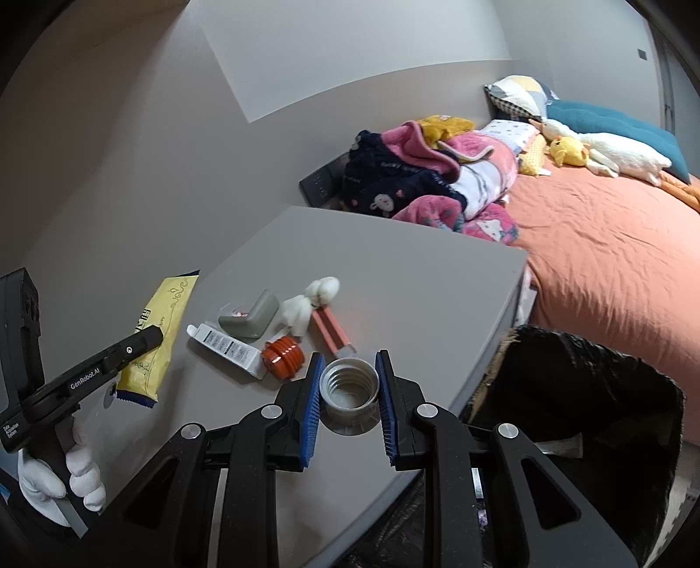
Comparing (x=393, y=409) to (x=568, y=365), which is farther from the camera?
(x=568, y=365)

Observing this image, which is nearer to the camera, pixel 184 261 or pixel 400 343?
pixel 400 343

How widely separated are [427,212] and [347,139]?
35.3 cm

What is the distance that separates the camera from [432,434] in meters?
0.07

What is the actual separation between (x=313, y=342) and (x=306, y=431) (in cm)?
21.4

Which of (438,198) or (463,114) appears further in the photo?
(463,114)

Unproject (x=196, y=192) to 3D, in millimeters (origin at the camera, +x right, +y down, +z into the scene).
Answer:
(-291, -191, 420)

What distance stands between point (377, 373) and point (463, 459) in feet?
0.17

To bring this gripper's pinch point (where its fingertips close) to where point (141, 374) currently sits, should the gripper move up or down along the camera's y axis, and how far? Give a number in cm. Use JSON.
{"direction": "down", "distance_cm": 2.8}

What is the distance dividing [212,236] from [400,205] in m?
0.38

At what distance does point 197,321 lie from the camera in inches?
15.61

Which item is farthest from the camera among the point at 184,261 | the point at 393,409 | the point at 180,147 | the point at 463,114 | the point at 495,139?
the point at 463,114

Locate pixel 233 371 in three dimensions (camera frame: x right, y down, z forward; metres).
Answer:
(-0.142, 0.093, 0.294)

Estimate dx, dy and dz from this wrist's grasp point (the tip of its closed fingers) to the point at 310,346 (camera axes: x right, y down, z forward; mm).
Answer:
(-44, 19, 153)

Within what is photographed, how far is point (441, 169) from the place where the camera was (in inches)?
18.33

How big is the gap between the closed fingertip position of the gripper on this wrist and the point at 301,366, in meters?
0.15

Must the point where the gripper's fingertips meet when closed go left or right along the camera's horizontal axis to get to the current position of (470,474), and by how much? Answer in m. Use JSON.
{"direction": "right", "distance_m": 0.027}

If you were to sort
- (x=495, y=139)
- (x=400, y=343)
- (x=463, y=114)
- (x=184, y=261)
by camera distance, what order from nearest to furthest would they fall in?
(x=400, y=343)
(x=184, y=261)
(x=495, y=139)
(x=463, y=114)

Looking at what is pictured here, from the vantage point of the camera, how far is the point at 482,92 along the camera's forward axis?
1.06 m

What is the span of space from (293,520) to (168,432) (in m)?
0.21

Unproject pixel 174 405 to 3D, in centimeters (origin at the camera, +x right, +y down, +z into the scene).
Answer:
(-23.9, 15.2, 28.5)

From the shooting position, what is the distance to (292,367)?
9.43 inches

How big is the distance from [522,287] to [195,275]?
14.80 inches

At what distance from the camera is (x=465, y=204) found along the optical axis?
501 millimetres

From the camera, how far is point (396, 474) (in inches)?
6.61

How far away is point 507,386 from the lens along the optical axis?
35.6 cm

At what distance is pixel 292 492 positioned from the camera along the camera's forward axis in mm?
178
